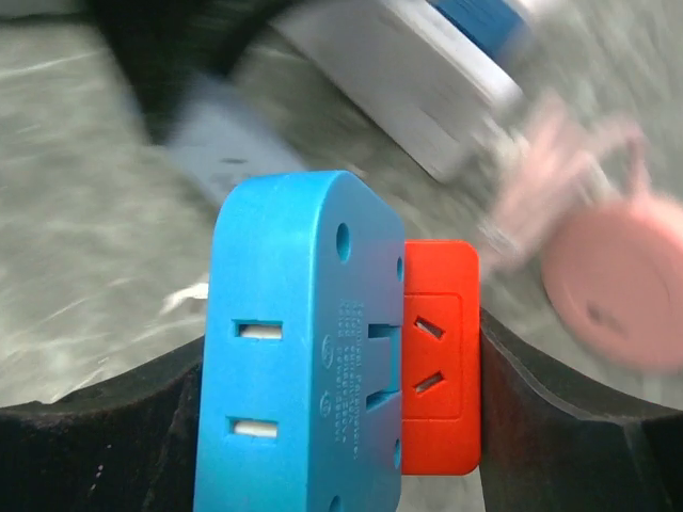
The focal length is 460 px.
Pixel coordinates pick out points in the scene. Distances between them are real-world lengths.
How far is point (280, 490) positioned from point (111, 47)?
0.744 feet

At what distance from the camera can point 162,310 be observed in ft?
0.929

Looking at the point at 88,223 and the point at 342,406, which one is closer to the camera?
the point at 342,406

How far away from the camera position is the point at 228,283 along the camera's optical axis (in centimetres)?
7.5

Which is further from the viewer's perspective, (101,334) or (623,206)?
(101,334)

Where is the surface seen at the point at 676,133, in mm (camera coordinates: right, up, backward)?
(274, 100, -351)

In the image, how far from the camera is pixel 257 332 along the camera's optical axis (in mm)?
74

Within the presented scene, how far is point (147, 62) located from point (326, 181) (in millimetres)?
194

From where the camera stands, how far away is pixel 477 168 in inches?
12.90

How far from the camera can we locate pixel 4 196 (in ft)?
0.980

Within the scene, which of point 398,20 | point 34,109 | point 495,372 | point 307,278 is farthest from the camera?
point 34,109

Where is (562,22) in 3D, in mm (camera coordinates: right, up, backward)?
(190, 201, -378)

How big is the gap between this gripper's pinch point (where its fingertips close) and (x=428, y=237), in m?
0.176

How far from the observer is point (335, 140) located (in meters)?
0.327

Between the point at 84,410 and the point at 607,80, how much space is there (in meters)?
0.426

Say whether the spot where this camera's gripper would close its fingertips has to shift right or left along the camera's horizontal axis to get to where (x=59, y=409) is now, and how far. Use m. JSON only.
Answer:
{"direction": "left", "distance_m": 0.048}

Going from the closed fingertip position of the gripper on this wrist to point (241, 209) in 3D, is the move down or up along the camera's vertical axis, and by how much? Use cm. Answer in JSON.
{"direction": "up", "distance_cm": 2.6}

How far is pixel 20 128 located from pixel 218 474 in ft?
1.065

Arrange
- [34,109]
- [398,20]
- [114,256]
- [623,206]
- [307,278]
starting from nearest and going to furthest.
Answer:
[307,278], [623,206], [398,20], [114,256], [34,109]

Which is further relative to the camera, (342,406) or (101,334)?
(101,334)

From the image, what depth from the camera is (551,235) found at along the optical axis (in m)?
0.273

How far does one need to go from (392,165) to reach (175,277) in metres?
0.159

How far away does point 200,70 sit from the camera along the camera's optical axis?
22.1cm

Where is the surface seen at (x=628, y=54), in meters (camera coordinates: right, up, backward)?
(0.247, 0.174, -0.373)

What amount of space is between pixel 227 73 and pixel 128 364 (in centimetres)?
16.9

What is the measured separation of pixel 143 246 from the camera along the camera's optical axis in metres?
0.294

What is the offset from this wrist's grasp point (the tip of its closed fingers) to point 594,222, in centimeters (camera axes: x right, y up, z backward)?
(13.2, 3.7, -9.5)
